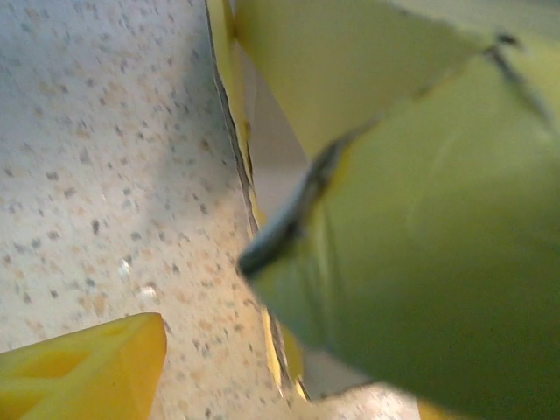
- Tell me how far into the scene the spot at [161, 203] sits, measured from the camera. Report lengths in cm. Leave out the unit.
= 11.8
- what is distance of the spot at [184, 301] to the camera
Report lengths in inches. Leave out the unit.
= 4.4
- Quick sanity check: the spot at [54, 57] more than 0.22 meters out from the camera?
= nope
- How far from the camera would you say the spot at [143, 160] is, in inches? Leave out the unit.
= 4.7
